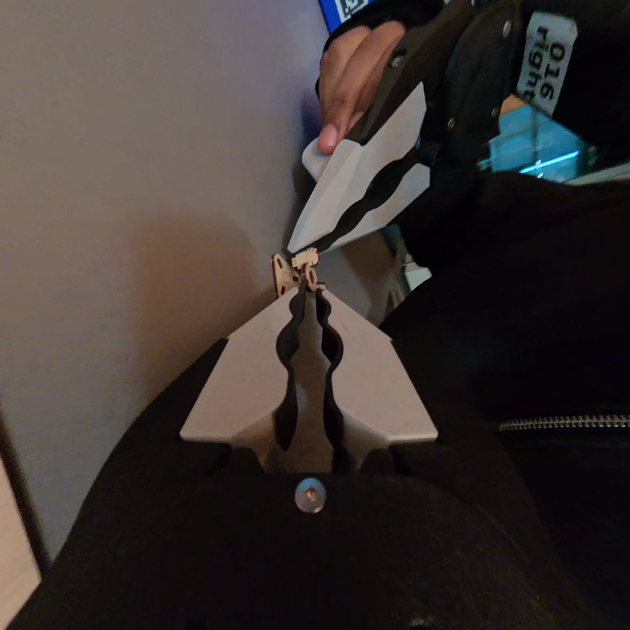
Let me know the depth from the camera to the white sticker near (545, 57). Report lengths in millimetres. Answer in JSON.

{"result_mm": 131}

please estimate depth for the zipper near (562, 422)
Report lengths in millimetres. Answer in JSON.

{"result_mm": 200}

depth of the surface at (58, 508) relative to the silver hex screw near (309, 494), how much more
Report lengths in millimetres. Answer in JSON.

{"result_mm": 23}

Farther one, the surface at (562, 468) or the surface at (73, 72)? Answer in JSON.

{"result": "surface at (562, 468)"}

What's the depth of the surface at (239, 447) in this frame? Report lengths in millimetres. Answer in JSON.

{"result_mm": 63}

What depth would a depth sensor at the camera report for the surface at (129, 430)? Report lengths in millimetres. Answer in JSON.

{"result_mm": 65}

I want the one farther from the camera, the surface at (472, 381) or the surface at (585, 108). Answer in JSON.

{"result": "surface at (472, 381)"}

